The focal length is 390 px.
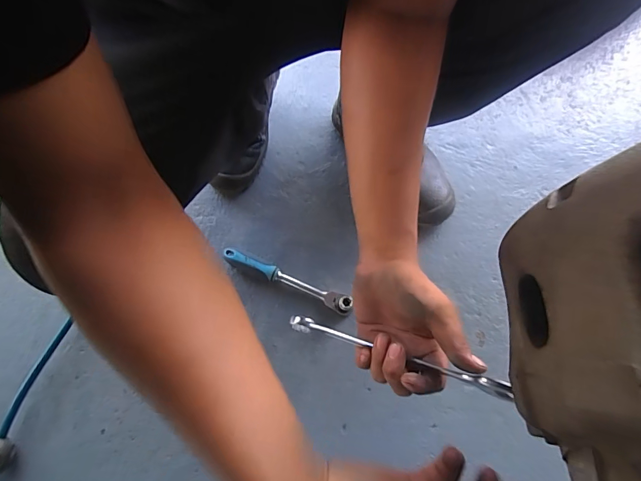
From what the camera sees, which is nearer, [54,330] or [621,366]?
[621,366]

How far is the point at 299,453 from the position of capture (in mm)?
241

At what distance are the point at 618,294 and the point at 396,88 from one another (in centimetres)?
26.8

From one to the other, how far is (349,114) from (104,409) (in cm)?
59.5

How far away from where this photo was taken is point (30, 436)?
2.032ft

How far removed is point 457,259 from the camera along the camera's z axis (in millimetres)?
705

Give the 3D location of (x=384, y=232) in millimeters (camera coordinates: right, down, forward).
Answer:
(60, -8, 369)

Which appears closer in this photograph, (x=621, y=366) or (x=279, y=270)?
(x=621, y=366)

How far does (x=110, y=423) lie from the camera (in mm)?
621

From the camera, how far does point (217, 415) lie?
22.5cm

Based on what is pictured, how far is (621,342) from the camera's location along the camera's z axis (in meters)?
0.137

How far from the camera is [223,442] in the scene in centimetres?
22.1

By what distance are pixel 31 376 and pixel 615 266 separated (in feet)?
2.557

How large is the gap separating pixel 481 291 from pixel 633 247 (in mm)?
578

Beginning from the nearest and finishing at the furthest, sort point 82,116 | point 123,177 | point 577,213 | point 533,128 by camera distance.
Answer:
point 577,213
point 82,116
point 123,177
point 533,128

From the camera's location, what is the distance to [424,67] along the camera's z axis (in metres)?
0.349

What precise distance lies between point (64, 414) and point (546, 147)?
0.968m

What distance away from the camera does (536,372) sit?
0.191 m

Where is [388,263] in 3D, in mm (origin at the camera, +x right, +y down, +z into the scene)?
(62, 21, 357)

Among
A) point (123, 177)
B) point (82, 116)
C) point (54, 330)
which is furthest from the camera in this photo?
point (54, 330)

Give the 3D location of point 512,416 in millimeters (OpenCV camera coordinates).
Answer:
(297, 273, 607)

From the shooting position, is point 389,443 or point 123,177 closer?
point 123,177

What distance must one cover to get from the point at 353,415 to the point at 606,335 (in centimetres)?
54.7
